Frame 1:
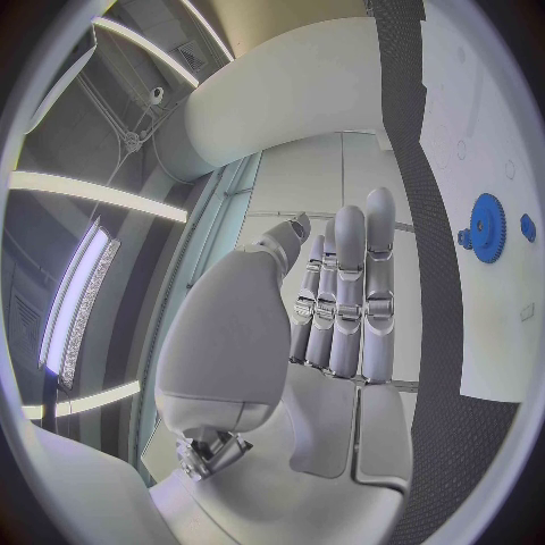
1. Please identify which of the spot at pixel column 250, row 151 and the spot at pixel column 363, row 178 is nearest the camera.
Looks like the spot at pixel column 363, row 178.
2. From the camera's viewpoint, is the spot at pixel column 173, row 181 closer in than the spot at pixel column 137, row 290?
no
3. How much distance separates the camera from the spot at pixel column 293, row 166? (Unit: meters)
Approximately 1.43m.
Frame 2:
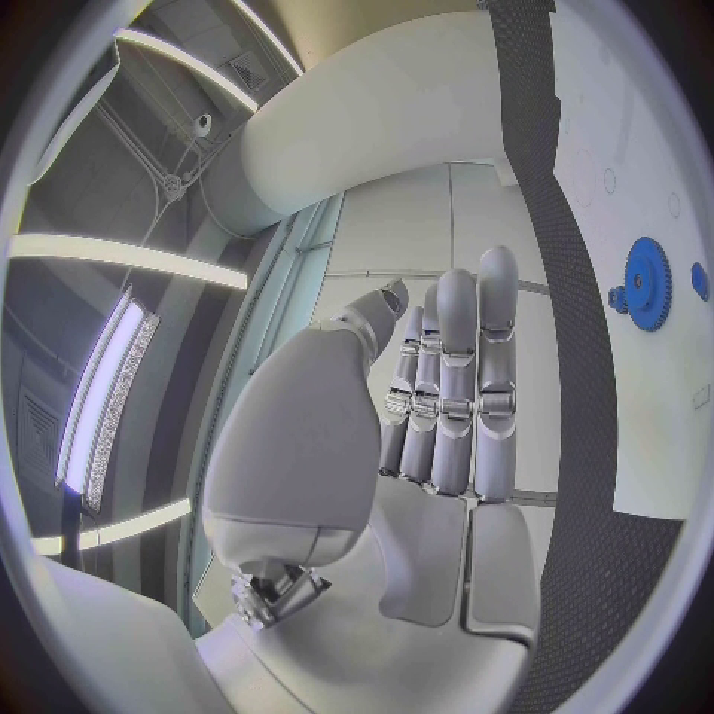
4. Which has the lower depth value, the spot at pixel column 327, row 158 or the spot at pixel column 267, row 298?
The spot at pixel column 327, row 158, it seems.
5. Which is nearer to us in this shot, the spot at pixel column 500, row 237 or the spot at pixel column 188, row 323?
The spot at pixel column 500, row 237 is the nearer one.
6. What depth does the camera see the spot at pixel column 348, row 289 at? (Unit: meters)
Looks like 1.27m.
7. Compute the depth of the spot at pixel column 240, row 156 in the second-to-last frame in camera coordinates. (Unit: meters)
The camera is 1.40m from the spot at pixel column 240, row 156 in the second-to-last frame.
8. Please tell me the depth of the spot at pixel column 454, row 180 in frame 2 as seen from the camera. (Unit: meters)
The camera is 1.28m from the spot at pixel column 454, row 180 in frame 2.
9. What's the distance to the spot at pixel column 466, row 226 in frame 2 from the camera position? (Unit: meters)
1.13m from the camera.
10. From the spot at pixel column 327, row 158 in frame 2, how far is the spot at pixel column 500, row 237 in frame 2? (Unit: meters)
Estimated: 1.20m.
